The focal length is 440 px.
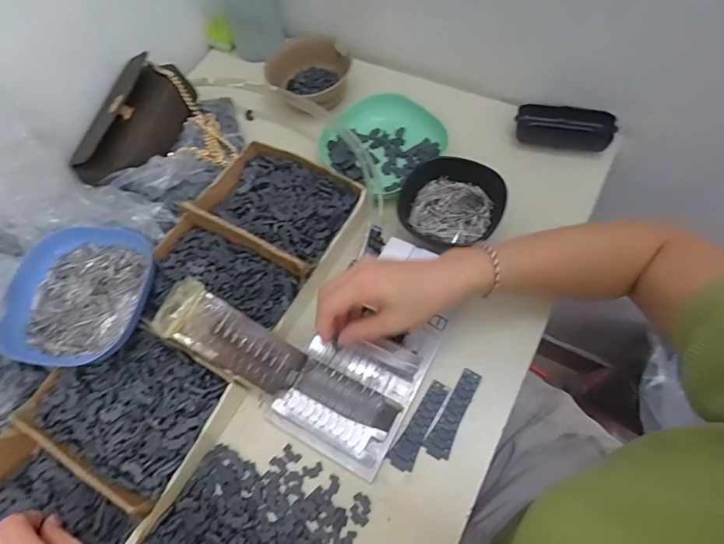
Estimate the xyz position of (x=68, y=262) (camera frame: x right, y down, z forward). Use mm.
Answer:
(-306, -10, 458)

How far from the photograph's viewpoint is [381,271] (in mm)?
350

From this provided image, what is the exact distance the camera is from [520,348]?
423 mm

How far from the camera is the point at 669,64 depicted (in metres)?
0.383

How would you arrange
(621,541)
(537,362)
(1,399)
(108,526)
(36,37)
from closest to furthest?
(621,541) → (108,526) → (1,399) → (36,37) → (537,362)

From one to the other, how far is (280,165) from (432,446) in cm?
35.1

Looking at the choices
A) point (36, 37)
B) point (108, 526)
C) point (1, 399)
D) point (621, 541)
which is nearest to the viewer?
point (621, 541)

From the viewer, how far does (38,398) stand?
0.413m

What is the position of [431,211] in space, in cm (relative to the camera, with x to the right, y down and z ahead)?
(7.7, -6.7, 48.6)

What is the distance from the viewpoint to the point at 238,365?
0.403 metres

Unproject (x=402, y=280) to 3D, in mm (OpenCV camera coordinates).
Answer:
(32, 7, 346)

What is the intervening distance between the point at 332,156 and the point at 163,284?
0.822 feet

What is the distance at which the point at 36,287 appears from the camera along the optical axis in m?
0.447

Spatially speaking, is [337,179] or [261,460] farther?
[337,179]

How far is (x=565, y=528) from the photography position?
1.076 ft

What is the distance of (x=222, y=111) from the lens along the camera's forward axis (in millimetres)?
576

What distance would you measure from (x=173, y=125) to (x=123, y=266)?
0.669 ft

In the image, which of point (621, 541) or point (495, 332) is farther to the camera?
point (495, 332)

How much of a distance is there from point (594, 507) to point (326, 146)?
0.455 meters

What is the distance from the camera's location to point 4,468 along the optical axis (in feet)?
1.340

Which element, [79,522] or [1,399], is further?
[1,399]

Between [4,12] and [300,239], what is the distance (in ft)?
1.959

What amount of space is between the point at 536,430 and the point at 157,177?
0.545 meters
